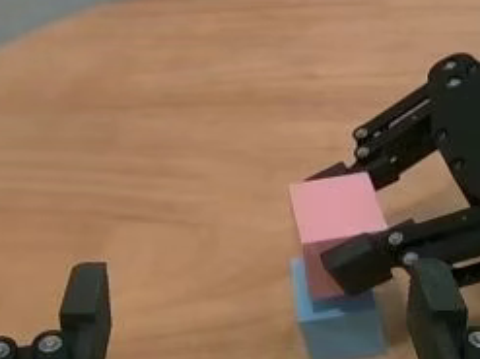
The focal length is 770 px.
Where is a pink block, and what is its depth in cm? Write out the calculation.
Position in the image: (333, 208)
Endpoints: (303, 243), (384, 226)
Size in the image = √((384 - 303)² + (243 - 226)²) = 83 px
Physical size ≈ 2.8 cm
Distance = focal length × physical size / size in the image = 770 × 2.8 / 83 = 26.0 cm
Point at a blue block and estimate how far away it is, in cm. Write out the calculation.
Position in the image: (342, 328)
Endpoints: (295, 313), (376, 301)
Size in the image = √((376 - 295)² + (313 - 301)²) = 82 px
Physical size ≈ 3.0 cm
Distance = focal length × physical size / size in the image = 770 × 3.0 / 82 = 28.2 cm
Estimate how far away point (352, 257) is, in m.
0.252
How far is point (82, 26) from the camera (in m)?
0.544
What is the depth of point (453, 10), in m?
0.449
